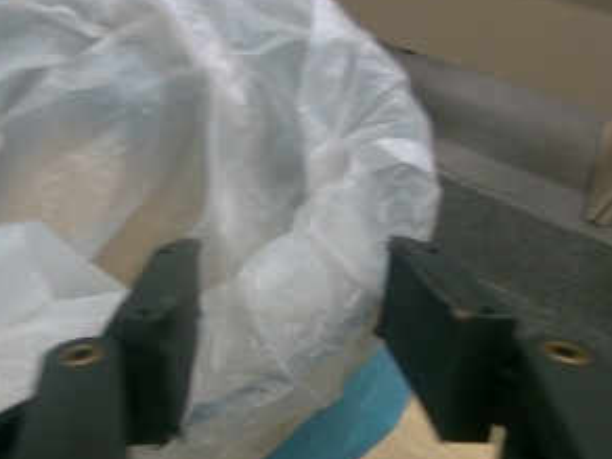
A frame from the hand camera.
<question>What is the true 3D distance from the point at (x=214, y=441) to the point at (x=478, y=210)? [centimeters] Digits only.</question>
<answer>150.9</answer>
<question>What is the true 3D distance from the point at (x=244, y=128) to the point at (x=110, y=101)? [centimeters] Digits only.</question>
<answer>6.8</answer>
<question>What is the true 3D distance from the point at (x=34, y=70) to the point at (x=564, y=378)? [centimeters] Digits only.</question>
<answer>22.1</answer>
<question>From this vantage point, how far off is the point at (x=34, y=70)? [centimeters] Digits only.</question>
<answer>19.2</answer>
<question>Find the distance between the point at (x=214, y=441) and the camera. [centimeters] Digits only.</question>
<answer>8.7</answer>
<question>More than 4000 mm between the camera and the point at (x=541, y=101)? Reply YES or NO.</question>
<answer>NO</answer>
